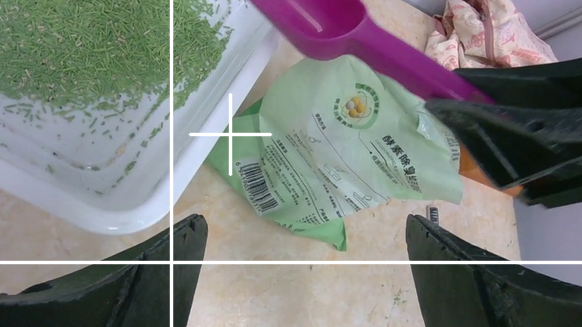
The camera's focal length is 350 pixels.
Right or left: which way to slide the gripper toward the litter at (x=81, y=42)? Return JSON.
{"answer": "left"}
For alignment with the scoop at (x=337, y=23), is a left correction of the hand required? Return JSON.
{"answer": false}
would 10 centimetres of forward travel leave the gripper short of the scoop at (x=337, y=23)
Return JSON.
{"answer": true}
